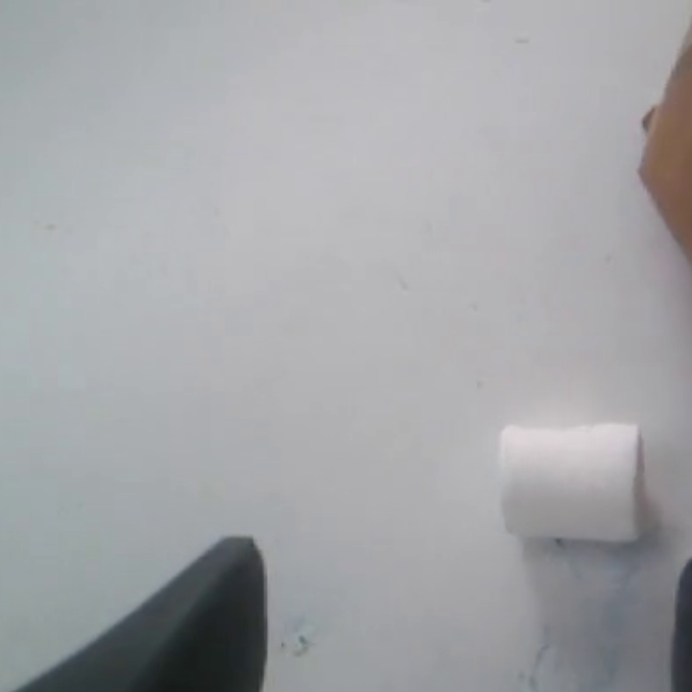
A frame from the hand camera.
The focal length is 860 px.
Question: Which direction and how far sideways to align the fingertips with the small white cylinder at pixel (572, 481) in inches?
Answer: Right by 0.7 inches.

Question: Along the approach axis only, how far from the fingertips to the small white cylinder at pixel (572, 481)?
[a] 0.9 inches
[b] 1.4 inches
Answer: b

